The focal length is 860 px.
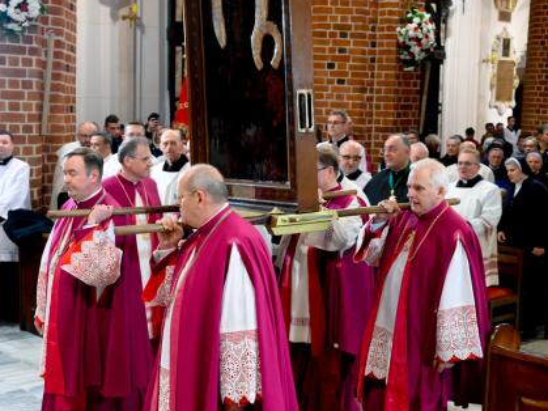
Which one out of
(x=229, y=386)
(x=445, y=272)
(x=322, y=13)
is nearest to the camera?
(x=229, y=386)

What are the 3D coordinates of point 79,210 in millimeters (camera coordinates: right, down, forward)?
(-988, 23, 4380)

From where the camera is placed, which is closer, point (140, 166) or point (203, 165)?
point (203, 165)

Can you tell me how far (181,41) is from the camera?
13.7 m

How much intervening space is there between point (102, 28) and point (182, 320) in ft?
32.9

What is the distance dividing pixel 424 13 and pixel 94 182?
5991mm

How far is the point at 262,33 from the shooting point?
425 centimetres

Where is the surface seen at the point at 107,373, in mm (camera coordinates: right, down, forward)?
(-920, 931, 4769)

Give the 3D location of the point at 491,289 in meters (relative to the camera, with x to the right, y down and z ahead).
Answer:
(2.01, 0.78, 7.94)

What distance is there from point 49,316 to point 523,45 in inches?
749

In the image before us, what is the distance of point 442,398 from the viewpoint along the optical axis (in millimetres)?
4687

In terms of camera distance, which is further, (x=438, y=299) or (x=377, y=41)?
(x=377, y=41)

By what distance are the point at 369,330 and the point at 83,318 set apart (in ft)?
5.20

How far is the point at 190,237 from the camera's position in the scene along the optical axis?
377cm

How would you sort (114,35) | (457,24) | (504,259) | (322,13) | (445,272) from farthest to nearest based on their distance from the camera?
(457,24) > (114,35) > (322,13) > (504,259) > (445,272)

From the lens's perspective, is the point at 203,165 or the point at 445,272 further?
the point at 445,272

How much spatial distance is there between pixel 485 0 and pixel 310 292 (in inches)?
633

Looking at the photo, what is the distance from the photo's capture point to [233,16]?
14.6ft

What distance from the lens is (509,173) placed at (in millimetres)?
8912

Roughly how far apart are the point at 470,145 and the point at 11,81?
4.30 metres

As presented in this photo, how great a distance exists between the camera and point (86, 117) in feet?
42.2

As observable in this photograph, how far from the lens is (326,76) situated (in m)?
9.78

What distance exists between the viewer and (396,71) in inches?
392
